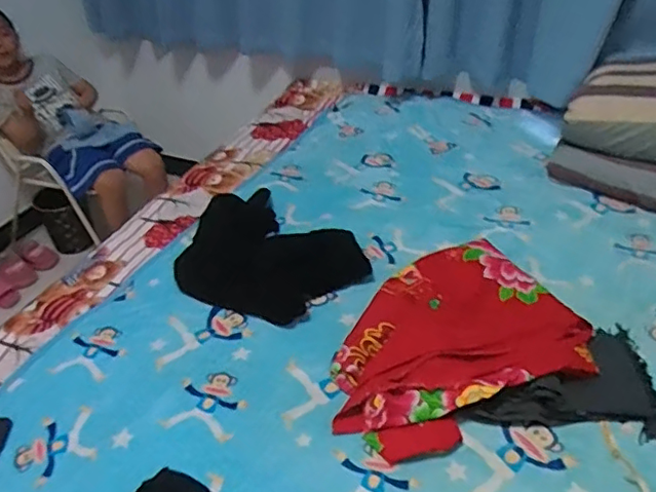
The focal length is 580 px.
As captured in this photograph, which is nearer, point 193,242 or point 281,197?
point 193,242

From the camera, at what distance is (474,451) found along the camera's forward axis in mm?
977

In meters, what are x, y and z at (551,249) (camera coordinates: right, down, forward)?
(0.516, 0.008, 1.417)

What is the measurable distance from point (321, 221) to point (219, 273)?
314 mm

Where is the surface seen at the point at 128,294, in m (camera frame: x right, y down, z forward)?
(-0.472, 0.114, 1.343)

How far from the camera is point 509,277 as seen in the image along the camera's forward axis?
1277mm

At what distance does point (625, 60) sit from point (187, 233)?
4.223 feet

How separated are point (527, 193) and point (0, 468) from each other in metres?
1.353

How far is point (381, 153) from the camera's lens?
183.0 centimetres

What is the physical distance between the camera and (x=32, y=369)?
3.812 feet

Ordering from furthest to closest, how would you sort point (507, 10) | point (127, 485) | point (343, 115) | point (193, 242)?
point (343, 115)
point (507, 10)
point (193, 242)
point (127, 485)

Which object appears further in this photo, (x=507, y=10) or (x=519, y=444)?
(x=507, y=10)

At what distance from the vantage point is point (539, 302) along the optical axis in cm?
119.7

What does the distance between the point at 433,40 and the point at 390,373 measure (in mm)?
1305

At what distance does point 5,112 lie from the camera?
2.273 metres

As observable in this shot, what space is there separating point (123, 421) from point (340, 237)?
65.9cm

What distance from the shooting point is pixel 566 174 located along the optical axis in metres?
1.615

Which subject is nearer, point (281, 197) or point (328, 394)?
point (328, 394)

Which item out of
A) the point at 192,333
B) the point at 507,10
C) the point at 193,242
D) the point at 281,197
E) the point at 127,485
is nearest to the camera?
the point at 127,485

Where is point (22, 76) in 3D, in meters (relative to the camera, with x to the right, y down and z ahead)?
(-1.288, -0.715, 2.363)

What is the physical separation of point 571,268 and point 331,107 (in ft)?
3.512

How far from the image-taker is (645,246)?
4.664ft

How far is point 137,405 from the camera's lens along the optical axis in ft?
3.410
